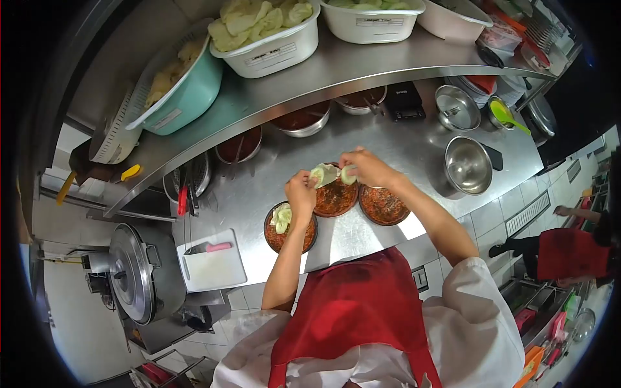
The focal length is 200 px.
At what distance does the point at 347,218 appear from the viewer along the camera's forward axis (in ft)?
1.995

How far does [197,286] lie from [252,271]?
30.8cm

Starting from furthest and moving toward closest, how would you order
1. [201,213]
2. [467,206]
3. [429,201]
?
[201,213], [467,206], [429,201]

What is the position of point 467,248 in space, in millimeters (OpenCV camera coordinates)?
(300, 108, 317)

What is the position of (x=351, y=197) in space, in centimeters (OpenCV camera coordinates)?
(8.9, 0.4, 60.0)

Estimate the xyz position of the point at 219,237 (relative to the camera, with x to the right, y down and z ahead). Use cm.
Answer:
(-37.5, 15.0, 65.2)

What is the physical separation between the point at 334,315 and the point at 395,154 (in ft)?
1.795

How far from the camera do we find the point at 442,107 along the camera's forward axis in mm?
581

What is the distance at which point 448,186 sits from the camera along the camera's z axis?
2.046 feet

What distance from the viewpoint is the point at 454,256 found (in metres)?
0.332

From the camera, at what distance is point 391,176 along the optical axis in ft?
1.275

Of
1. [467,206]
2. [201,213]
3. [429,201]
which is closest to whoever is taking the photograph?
[429,201]

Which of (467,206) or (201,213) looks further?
(201,213)

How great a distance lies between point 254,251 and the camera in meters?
0.633

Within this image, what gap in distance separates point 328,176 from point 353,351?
1.659 feet

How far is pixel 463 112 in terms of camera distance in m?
0.589

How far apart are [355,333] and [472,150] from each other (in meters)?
0.640

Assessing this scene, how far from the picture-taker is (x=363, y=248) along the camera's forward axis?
587 mm

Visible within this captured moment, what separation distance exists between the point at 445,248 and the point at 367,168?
23.5 centimetres

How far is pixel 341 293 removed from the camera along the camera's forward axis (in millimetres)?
319

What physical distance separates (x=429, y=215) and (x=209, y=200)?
737 mm

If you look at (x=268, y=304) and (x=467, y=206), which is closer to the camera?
(x=268, y=304)
